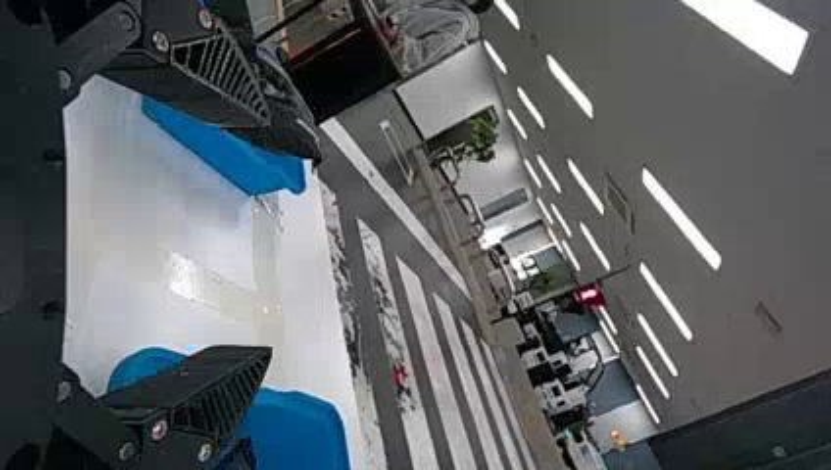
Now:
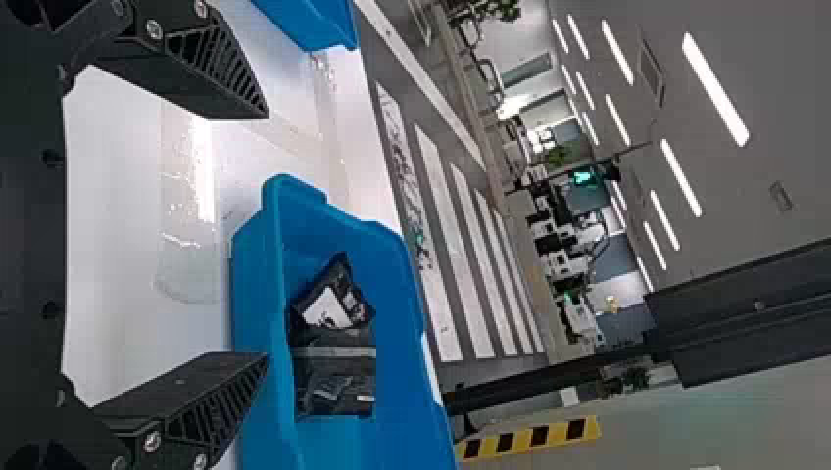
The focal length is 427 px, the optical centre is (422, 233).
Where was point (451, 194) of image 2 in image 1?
[435, 326]
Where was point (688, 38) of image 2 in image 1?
[647, 173]
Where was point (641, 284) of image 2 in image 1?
[646, 416]
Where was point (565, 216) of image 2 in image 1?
[556, 343]
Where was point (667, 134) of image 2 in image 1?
[643, 258]
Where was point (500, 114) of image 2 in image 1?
[483, 244]
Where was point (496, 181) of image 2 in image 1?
[482, 310]
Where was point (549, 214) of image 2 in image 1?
[539, 342]
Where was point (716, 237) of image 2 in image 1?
[713, 362]
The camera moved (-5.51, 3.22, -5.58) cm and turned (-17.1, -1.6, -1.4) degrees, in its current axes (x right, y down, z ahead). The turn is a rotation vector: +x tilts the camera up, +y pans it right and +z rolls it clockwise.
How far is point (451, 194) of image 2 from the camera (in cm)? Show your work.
Same point in image 1: (435, 326)
Lens distortion: small
Corrected for the turn = (435, 326) rotated by (17.1, 1.6, 1.4) degrees = (446, 198)
Parallax in x = 446 − 451 = -5 px, too small to triangulate
Depth ≈ 444.7 cm
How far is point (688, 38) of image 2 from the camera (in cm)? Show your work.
Same point in image 1: (647, 173)
Lens distortion: small
Corrected for the turn = (647, 173) rotated by (17.1, 1.6, 1.4) degrees = (687, 37)
Parallax in x = 687 − 688 = -1 px, too small to triangulate
Depth ≈ 414.6 cm
